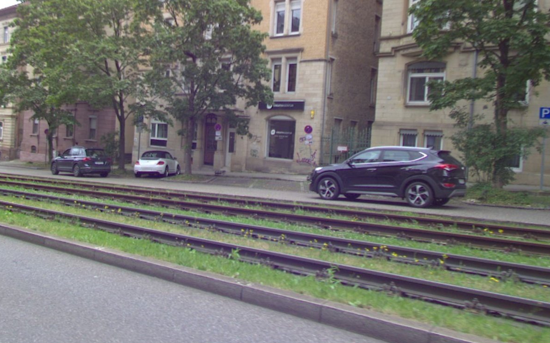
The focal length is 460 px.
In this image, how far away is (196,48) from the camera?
1889cm

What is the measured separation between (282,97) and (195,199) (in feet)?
50.0

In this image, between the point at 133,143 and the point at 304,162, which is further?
the point at 133,143

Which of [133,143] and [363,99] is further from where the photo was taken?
[133,143]

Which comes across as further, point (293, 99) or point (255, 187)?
point (293, 99)

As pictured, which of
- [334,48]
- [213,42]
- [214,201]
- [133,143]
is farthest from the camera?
[133,143]

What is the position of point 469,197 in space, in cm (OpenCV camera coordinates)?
(498, 62, 1303)

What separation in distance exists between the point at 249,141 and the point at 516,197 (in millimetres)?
15774

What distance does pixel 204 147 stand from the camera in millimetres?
30169

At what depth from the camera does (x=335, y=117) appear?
2692 centimetres

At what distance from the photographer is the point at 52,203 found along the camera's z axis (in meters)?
11.0

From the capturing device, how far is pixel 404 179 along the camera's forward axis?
13.4 meters

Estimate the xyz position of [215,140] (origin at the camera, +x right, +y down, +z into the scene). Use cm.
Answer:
(-399, -201, 3102)

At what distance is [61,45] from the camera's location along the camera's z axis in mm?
25204

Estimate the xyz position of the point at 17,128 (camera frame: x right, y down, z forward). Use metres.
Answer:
(-27.01, -4.30, 45.43)

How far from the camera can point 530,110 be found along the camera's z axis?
20379 millimetres

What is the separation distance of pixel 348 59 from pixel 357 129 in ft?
14.3

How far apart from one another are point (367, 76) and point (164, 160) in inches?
548

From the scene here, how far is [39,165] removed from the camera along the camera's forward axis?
35.4m

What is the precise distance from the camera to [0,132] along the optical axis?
46.6 m

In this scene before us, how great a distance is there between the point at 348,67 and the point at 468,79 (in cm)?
1094

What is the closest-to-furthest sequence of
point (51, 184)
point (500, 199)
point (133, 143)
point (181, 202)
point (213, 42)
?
point (181, 202)
point (500, 199)
point (51, 184)
point (213, 42)
point (133, 143)

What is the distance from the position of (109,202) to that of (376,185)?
7.54m
